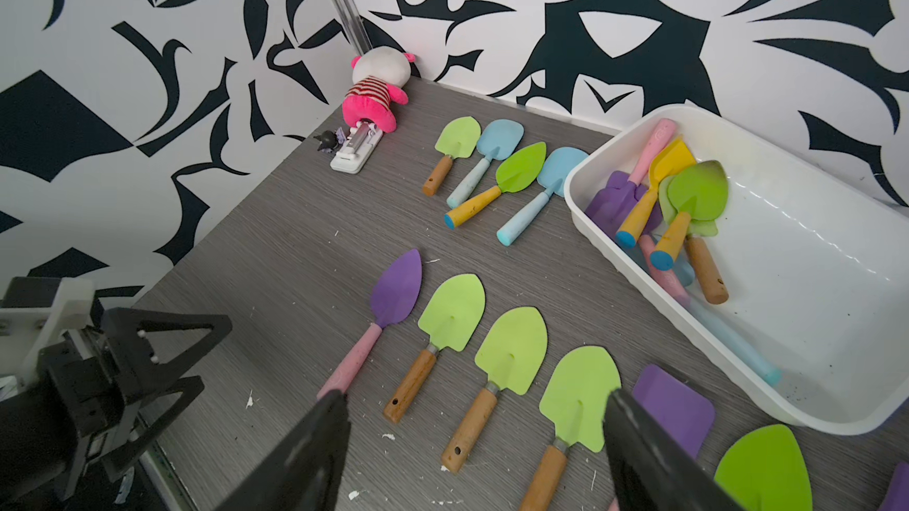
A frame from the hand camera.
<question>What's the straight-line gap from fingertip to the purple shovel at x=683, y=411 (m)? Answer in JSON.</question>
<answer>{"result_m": 0.349}</answer>
